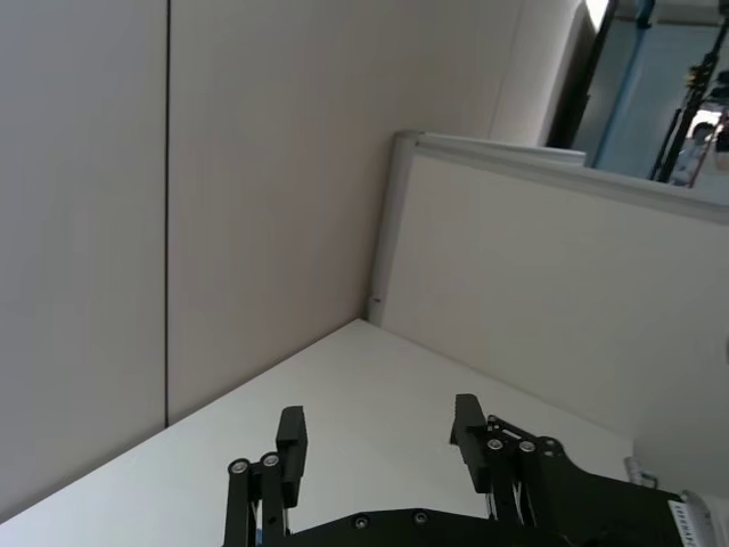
Question: Depth reading at pixel <630, 244>?
Answer: Somewhere near 0.61 m.

Question: How far is pixel <565, 79> from where the picture was taken?
Answer: About 1.98 m from the camera.

Question: camera to pixel <71, 471> distance pls
Answer: Approximately 0.44 m.

Question: Is pixel <608, 250> less than 1.5 m away from where the picture was taken? (Y/N)
Answer: Y

